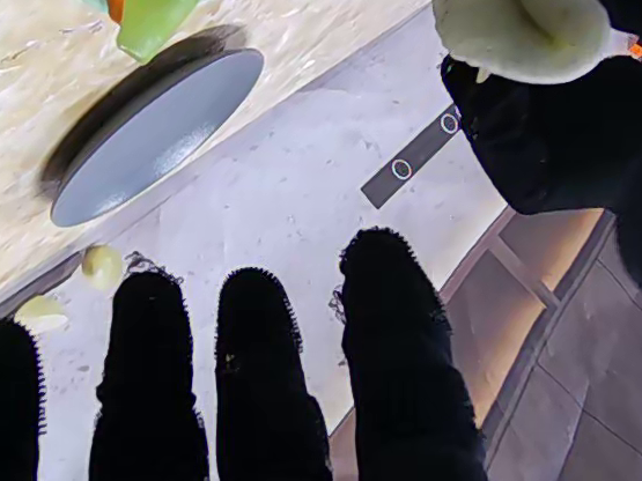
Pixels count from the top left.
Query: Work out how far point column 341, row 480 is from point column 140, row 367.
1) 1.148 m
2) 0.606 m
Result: 2) 0.606 m
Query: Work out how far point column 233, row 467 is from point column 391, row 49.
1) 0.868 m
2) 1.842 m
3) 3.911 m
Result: 1) 0.868 m
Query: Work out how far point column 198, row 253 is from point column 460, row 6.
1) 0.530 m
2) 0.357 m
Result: 1) 0.530 m
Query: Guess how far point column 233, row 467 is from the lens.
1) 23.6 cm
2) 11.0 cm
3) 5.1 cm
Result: 2) 11.0 cm
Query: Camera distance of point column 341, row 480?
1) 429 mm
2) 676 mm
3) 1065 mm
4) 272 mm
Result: 2) 676 mm
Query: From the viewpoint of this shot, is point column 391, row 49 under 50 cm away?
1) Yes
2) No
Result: 2) No
